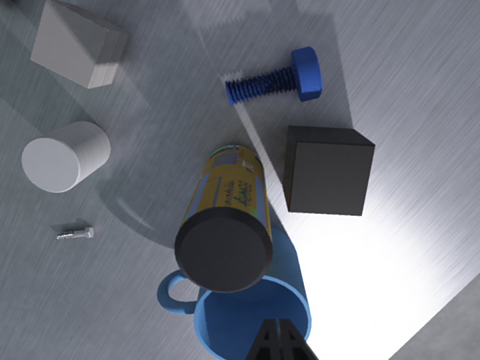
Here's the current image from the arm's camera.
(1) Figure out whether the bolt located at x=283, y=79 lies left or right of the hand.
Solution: right
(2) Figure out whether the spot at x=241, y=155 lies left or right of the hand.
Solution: left
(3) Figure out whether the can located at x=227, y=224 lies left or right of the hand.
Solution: left
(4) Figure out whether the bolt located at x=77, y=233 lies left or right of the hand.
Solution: left
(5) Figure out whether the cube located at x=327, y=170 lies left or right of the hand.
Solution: right
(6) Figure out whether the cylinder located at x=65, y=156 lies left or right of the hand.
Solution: left
